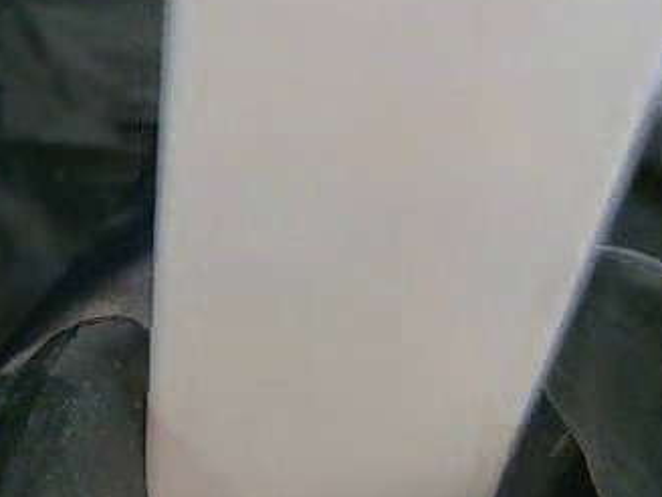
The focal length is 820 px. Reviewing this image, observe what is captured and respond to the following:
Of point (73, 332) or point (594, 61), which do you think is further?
point (73, 332)

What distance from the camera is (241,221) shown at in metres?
0.066

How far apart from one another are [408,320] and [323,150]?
1.7cm

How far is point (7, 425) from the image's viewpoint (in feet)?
0.228

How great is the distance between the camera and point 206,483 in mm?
82

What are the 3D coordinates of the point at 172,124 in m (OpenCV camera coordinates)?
(-0.012, -0.010, 0.063)

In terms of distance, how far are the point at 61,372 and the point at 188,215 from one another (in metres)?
0.024

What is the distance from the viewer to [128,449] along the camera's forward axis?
7.8cm

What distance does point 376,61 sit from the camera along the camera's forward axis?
2.40 inches

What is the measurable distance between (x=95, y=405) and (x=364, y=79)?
4.0 cm

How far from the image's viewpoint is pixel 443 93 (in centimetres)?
6.2

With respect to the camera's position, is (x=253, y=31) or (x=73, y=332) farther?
(x=73, y=332)

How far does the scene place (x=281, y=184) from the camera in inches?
2.58

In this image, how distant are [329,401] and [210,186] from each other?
0.024m

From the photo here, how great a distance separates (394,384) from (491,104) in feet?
0.090

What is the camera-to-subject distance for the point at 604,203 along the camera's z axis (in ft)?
0.218

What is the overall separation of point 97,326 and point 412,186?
4.4 centimetres

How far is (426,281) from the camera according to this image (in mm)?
70

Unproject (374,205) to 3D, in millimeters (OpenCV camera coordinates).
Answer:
(3, -4, 66)

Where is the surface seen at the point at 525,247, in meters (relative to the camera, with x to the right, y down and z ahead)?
(0.016, 0.000, 0.067)
